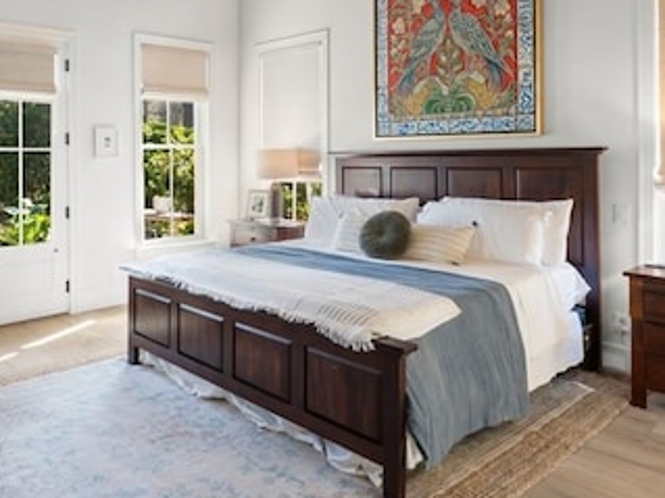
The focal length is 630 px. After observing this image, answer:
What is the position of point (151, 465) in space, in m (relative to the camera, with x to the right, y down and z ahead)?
(-0.81, 0.97, 2.71)

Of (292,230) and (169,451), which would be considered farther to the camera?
(292,230)

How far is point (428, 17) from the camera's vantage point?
16.4ft

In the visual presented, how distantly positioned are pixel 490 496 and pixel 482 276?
1.24 m

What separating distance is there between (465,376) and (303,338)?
2.42ft

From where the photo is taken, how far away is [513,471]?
2912 mm

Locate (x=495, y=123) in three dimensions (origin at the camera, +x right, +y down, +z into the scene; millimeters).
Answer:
(1114, -891, 4769)

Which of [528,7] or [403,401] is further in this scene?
[528,7]

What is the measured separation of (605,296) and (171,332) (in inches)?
110

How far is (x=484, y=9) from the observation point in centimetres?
474

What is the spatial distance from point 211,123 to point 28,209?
2107 millimetres

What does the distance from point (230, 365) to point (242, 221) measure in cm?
278

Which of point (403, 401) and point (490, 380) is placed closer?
point (403, 401)

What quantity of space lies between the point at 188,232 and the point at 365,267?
10.1ft

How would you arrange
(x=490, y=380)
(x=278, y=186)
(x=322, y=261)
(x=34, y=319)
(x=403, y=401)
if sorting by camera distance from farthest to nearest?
(x=278, y=186)
(x=34, y=319)
(x=322, y=261)
(x=490, y=380)
(x=403, y=401)

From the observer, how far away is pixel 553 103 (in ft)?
15.0

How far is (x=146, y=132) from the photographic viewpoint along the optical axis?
19.1ft

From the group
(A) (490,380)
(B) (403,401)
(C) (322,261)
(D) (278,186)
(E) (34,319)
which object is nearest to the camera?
(B) (403,401)

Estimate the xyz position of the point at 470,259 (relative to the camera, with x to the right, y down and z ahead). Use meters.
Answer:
(0.82, 0.06, 4.13)

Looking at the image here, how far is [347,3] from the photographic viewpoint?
5.58 metres

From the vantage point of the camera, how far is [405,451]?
2.57 m

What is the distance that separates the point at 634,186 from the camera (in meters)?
4.28

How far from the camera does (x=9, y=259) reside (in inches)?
190
